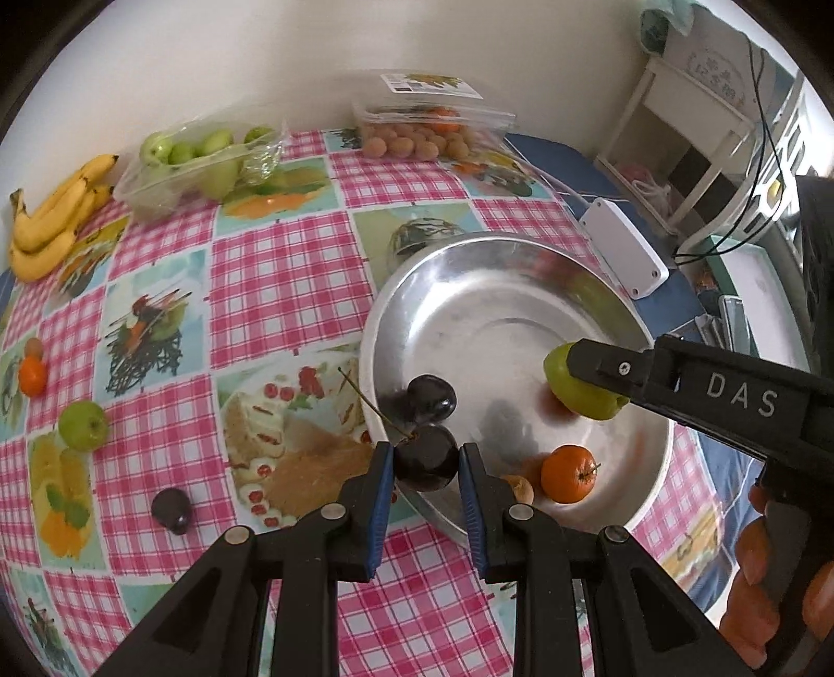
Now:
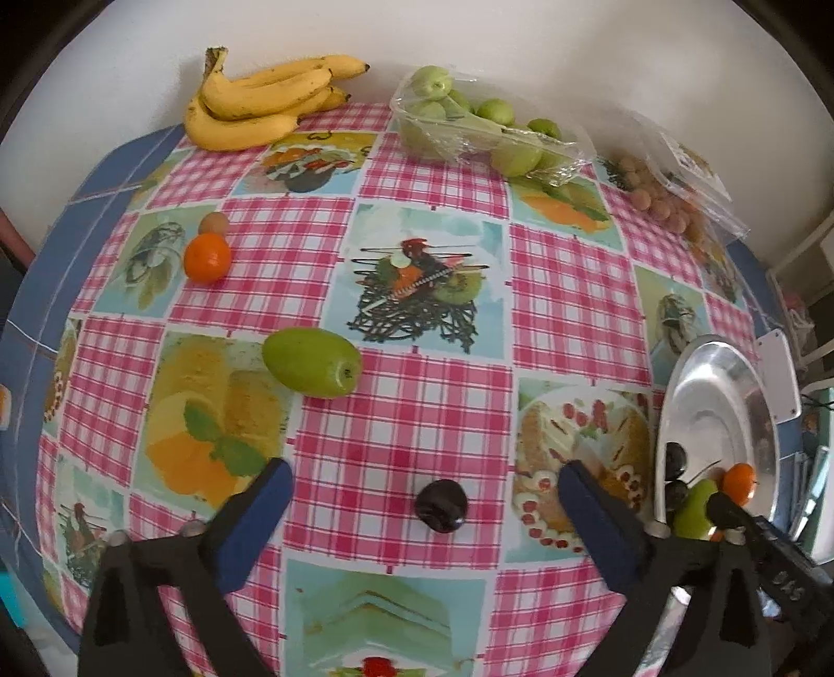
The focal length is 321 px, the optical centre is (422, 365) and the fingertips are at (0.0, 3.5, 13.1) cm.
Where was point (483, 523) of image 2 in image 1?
[220, 521]
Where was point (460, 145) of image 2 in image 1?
[166, 196]
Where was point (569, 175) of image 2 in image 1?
[265, 167]
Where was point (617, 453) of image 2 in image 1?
[346, 413]
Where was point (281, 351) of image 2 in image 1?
[63, 427]
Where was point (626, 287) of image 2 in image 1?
[340, 240]
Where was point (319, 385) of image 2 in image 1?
[84, 442]
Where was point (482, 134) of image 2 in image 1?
[177, 178]
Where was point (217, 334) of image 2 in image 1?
[48, 430]
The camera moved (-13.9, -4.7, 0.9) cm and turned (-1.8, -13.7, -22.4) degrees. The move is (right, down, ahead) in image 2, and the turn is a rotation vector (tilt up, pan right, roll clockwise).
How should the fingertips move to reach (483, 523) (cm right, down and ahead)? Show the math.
Match in image 1: (220, 521)
Lens distortion: too large to triangulate
Depth by eye ≈ 16.2 cm
Right of the camera ≈ 3.4 cm
Down from the camera ≈ 8.8 cm
From the fingertips = (right, down, depth) − fingertips = (3.4, 8.8, 16.2) − (0.0, 3.5, 13.1) = (3.4, 5.3, 3.1) cm
Is that point where the fingertips would close? no
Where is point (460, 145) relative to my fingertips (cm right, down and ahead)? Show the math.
Match in image 1: (166, 196)
Lens distortion: too large to triangulate
Depth by eye ≈ 21.7 cm
Right of the camera ≈ 3.1 cm
Down from the camera ≈ -18.2 cm
From the fingertips = (right, down, depth) − fingertips = (3.1, -18.2, 21.7) − (0.0, 3.5, 13.1) = (3.1, -21.7, 8.6) cm
Is that point where the fingertips would close? no
